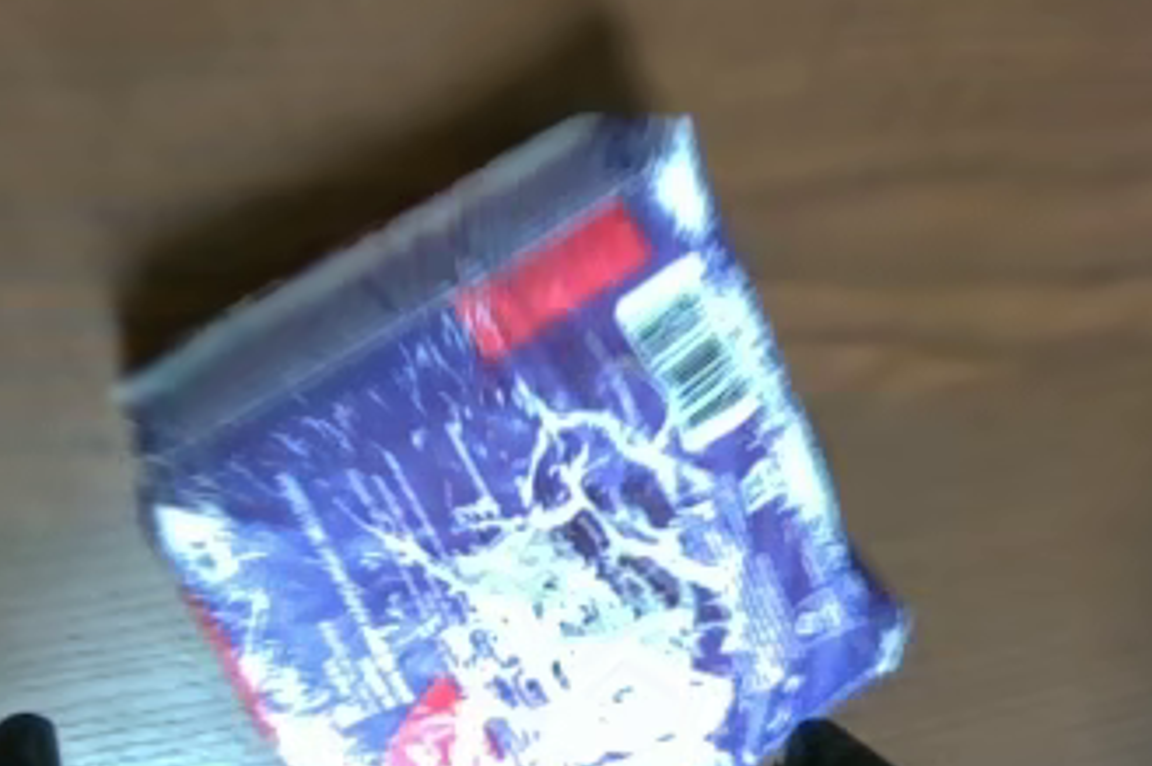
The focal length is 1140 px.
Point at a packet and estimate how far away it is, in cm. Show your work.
Position in the image: (488, 498)
Edges: (243, 691), (787, 381)
Size in pixels = sqrt((787 - 243)^2 + (691 - 381)^2) = 626 px
Actual size ≈ 11.5 cm
Depth = focal length * actual size / size in pixels = 1140 * 11.5 / 626 = 20.9 cm
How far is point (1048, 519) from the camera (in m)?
0.31
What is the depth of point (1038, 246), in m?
0.29
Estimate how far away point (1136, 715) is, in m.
0.33
